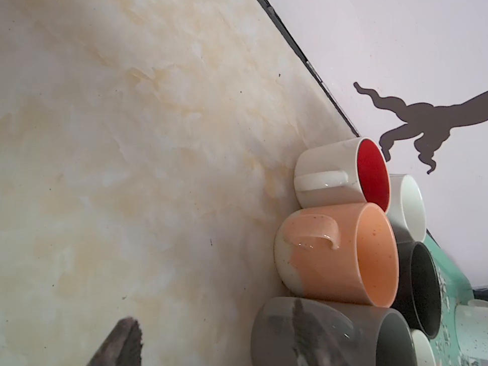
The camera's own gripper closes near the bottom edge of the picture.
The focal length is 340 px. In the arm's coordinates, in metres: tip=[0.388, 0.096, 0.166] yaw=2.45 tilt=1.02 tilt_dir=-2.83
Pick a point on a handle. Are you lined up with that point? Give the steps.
Handle: pixel (331, 179)
Spot straight below the gripper: (42, 303)
Error right in the image ~ 0.239 m
Error up in the image ~ 0.097 m
Image right, in the arm's axes = (cos(yaw), sin(yaw)) = (cos(2.45), sin(2.45)) = (-0.770, 0.638)
Image up, in the arm's axes = (-sin(yaw), cos(yaw)) = (-0.638, -0.770)
Move = error right * image right + error up * image up = 0.239 * (-0.770, 0.638) + 0.097 * (-0.638, -0.770) = (-0.246, 0.078) m
Target = tip + move = (0.388, 0.096) + (-0.246, 0.078) = (0.142, 0.174) m
Distance to move = sqrt((-0.246)**2 + 0.078**2) = 0.258 m
Lined up (within 0.02 m)? 0.258 >= 0.02, so no
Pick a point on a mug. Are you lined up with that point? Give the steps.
Mug: pixel (334, 246)
Spot straight below the gripper: (42, 303)
Error right in the image ~ 0.205 m
Error up in the image ~ 0.035 m
Image right, in the arm's axes = (cos(yaw), sin(yaw)) = (cos(2.45), sin(2.45)) = (-0.770, 0.638)
Image up, in the arm's axes = (-sin(yaw), cos(yaw)) = (-0.638, -0.770)
Move = error right * image right + error up * image up = 0.205 * (-0.770, 0.638) + 0.035 * (-0.638, -0.770) = (-0.180, 0.104) m
Target = tip + move = (0.388, 0.096) + (-0.180, 0.104) = (0.208, 0.200) m
Distance to move = sqrt((-0.180)**2 + 0.104**2) = 0.208 m
Lined up (within 0.02 m)? 0.208 >= 0.02, so no
